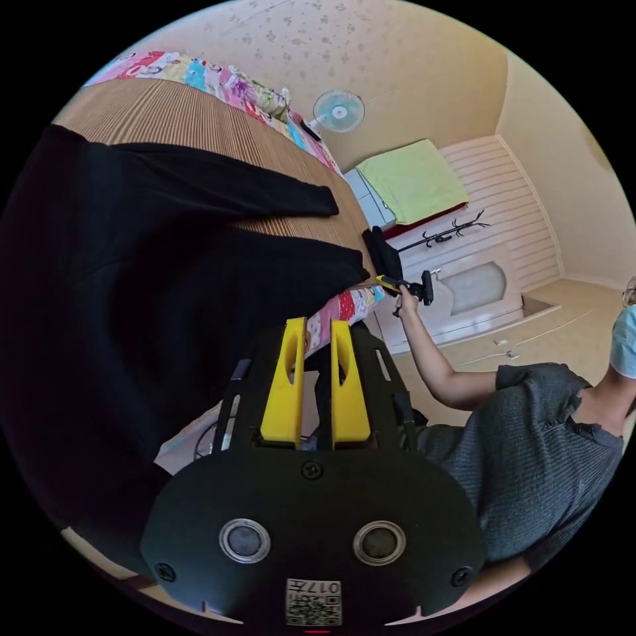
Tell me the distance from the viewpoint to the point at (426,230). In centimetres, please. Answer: 203.3 cm
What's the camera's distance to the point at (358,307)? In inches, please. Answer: 26.4 in
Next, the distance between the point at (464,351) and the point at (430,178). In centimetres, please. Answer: 203.9 cm
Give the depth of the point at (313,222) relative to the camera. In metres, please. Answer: 0.583 m
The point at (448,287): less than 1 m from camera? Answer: No
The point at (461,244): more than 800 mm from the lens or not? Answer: Yes
